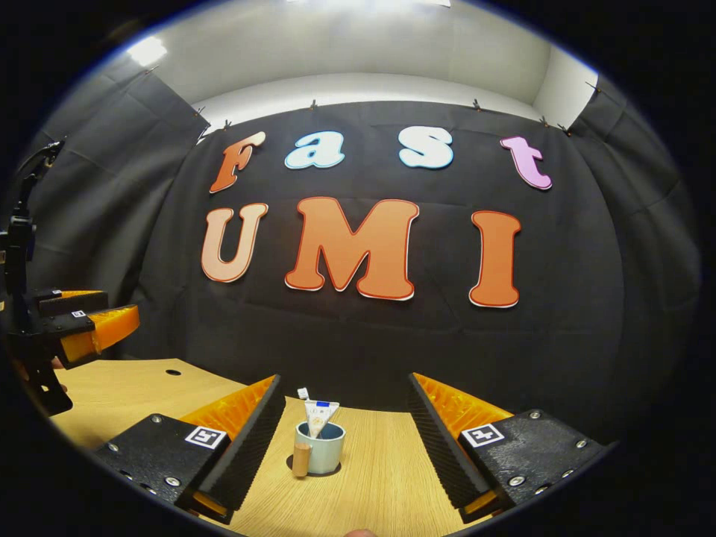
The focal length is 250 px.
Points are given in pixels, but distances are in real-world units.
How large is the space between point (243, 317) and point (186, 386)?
1.101 ft

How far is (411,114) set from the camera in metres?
0.74

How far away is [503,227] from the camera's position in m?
0.58

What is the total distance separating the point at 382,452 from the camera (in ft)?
1.16

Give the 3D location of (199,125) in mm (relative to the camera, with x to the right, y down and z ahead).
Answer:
(-846, -906, 857)

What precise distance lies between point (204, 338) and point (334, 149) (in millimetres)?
915

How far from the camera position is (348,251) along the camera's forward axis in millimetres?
660

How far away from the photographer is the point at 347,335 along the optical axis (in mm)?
636

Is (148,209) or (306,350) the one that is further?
(148,209)

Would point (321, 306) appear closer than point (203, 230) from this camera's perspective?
Yes

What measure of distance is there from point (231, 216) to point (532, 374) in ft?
3.85

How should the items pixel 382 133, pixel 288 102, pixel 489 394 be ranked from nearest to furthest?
pixel 489 394, pixel 382 133, pixel 288 102

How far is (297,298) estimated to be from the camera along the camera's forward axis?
67.8 cm

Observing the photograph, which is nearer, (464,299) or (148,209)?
(464,299)

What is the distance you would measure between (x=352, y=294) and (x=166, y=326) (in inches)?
32.56

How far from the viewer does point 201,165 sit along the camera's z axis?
88.8 cm

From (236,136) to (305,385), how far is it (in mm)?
1260

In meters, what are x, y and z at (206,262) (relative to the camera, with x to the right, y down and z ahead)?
(-0.563, -0.028, 0.768)

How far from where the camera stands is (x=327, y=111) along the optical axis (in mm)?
823

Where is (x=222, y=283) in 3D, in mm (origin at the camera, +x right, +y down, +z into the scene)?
(-473, 58, 741)

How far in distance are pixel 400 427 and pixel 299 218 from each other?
0.74 m

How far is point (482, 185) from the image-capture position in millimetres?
622

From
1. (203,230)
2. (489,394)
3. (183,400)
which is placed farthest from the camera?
(203,230)
